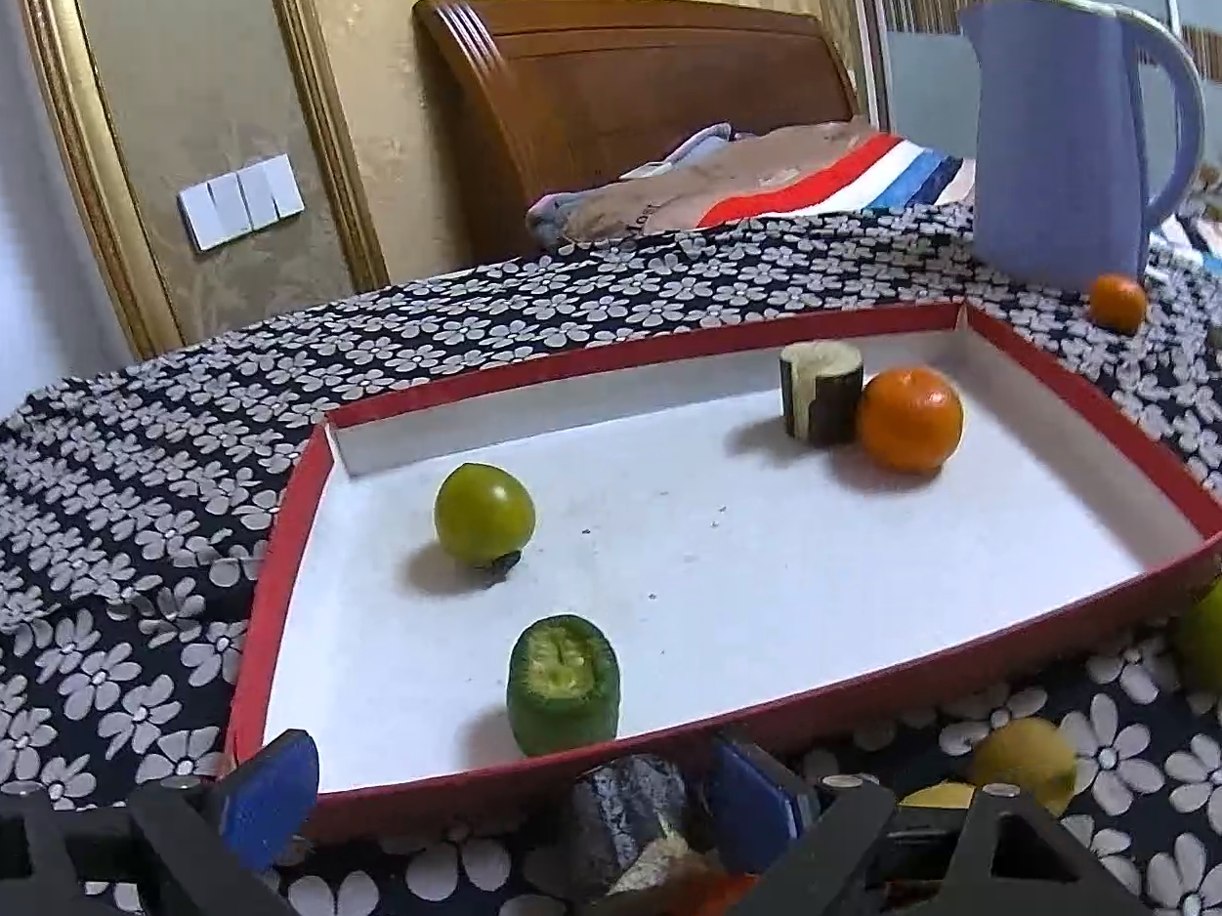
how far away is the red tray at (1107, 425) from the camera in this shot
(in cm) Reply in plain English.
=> The red tray at (1107, 425) appears at a camera distance of 21.7 centimetres.
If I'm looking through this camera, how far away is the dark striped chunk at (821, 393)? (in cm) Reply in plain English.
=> The dark striped chunk at (821, 393) sits 26.1 centimetres from the camera.
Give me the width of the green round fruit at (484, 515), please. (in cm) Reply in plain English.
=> Side to side, the width of the green round fruit at (484, 515) is about 3.5 centimetres.
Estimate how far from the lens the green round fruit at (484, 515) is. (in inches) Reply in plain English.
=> The green round fruit at (484, 515) lies at roughly 9.7 inches from the camera.
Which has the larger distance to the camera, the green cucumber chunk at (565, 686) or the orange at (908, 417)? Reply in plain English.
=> Between the green cucumber chunk at (565, 686) and the orange at (908, 417), the object deeper in the scene is the orange.
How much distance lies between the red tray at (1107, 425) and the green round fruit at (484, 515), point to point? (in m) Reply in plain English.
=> The 3D distance between the red tray at (1107, 425) and the green round fruit at (484, 515) comes to 0.252 metres.
